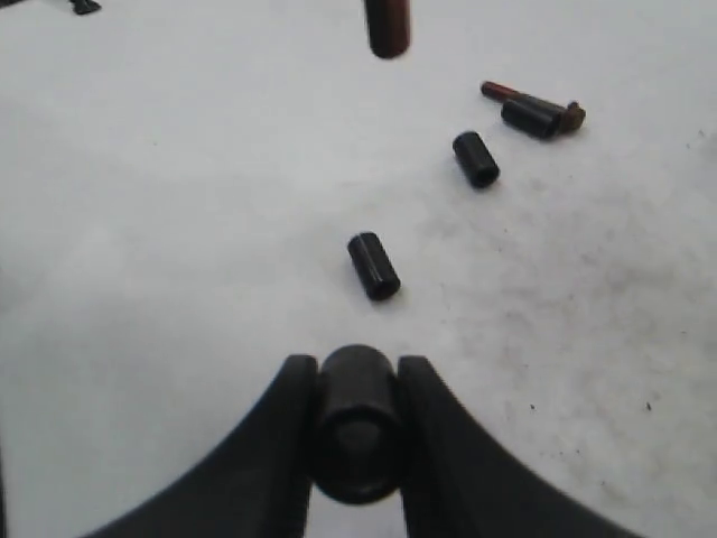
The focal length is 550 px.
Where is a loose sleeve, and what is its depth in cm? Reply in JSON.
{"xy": [373, 266], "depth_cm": 27.8}
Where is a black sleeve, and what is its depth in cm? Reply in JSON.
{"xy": [356, 432], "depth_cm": 9.4}
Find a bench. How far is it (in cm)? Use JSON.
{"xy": [168, 224], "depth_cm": 32.7}
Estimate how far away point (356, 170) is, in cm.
34.8
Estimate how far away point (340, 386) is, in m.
0.10
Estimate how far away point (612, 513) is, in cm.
21.0
